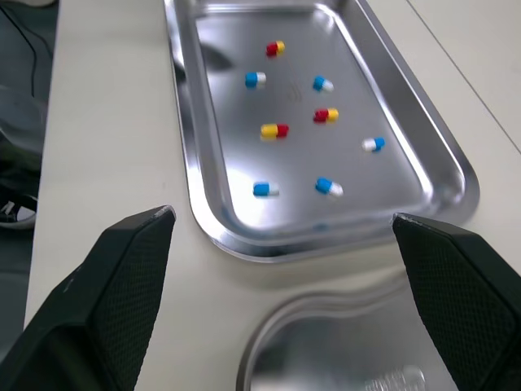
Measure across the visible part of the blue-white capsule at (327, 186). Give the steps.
Real size ≈ 2.1 cm
Endpoints: (316, 182), (342, 193)
Apparent size = √((342 - 316)² + (193 - 182)²) = 28 px
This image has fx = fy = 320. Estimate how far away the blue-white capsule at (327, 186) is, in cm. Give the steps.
Depth = focal length × real size / apparent size = 320 × 2.1 / 28 = 24.0 cm
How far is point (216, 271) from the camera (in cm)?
19.7
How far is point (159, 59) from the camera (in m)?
0.28
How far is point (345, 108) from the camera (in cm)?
28.2
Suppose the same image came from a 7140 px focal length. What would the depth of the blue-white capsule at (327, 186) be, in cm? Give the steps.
Depth = focal length × real size / apparent size = 7140 × 2.1 / 28 = 535.5 cm
